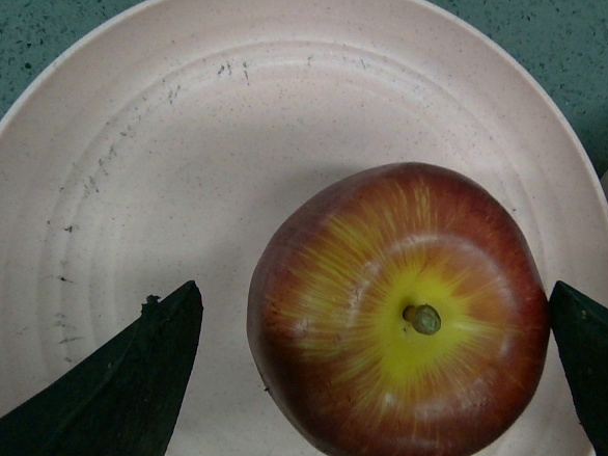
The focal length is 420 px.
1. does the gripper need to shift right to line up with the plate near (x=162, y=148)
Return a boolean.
false
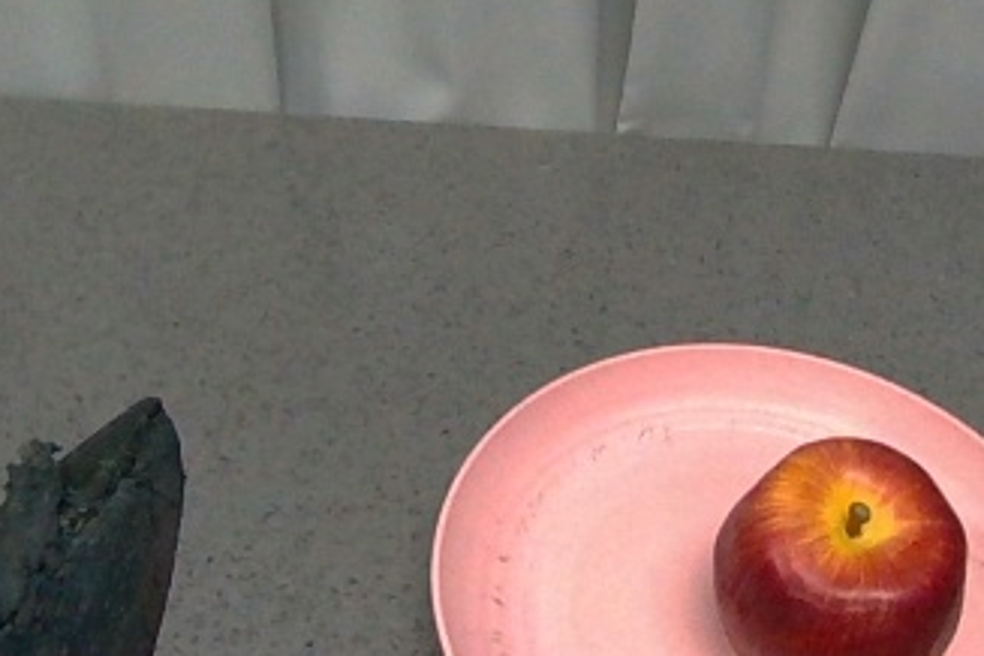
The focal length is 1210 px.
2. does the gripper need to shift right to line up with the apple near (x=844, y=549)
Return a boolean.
true
